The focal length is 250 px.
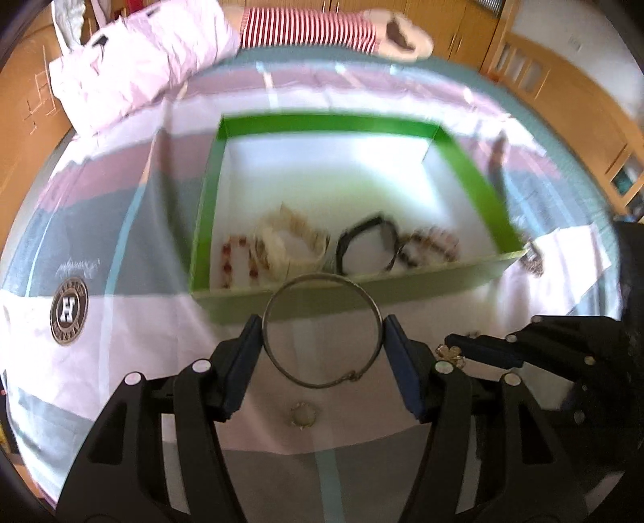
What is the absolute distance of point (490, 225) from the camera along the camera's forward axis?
0.724ft

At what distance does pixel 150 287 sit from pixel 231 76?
527 mm

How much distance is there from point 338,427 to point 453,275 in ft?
0.488

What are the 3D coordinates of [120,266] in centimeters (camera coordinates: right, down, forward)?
(-21.3, 1.1, 19.8)

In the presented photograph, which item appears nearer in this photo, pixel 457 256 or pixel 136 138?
pixel 457 256

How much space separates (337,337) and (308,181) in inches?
6.96

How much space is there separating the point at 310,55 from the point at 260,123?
22.87 inches

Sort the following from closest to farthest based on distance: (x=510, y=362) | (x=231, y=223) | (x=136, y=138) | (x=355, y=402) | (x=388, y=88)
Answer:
(x=510, y=362) < (x=355, y=402) < (x=231, y=223) < (x=136, y=138) < (x=388, y=88)

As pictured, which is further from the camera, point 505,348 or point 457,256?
point 457,256

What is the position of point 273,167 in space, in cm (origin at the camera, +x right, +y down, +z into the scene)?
(-5.9, -10.8, 28.5)

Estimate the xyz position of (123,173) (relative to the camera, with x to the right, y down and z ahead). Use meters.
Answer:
(-0.294, -0.121, 0.264)

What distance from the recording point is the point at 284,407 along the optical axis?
16.1 cm

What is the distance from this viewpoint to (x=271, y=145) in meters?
0.270

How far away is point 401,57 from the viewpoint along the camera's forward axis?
0.674 metres

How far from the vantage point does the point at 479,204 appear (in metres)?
0.232

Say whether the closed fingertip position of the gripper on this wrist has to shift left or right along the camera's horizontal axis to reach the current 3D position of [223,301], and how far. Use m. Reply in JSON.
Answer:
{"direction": "left", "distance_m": 0.060}

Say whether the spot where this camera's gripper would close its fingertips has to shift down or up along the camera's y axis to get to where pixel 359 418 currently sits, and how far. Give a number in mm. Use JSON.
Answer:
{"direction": "down", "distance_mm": 92}

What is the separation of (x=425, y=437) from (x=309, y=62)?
2.607 feet

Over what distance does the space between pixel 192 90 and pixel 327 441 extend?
64.1 cm

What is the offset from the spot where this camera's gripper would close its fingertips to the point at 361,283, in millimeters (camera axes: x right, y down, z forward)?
(24, -19, 17)

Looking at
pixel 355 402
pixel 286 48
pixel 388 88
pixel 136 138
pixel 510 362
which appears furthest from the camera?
pixel 286 48

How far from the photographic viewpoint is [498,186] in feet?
1.055

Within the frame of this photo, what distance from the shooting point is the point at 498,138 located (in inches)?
17.32

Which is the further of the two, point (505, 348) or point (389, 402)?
point (389, 402)

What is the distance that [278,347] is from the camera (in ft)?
0.607

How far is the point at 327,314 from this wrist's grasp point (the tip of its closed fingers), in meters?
0.073

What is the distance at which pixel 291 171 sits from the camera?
0.284 m
